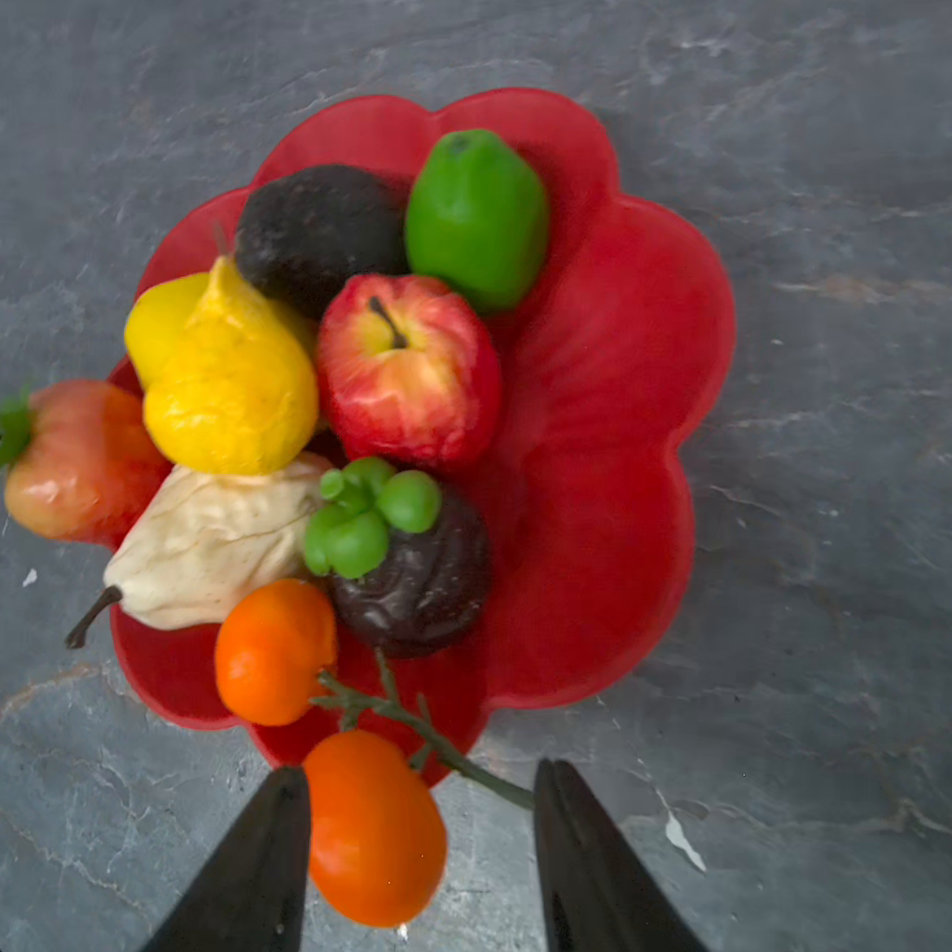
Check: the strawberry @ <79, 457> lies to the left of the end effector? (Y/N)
Y
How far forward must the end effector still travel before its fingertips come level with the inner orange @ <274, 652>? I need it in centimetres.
6.6cm
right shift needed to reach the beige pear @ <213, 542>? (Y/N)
N
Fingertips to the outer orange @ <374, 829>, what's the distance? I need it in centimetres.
4.2cm
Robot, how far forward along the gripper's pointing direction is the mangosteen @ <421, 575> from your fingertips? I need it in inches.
3.0in
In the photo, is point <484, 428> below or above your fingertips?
above
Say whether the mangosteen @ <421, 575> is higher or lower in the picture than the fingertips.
higher
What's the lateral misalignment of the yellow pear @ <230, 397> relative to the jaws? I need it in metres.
left: 0.053m
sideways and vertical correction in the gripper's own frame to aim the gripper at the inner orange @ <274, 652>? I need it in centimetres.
left: 4.2cm, down: 3.3cm
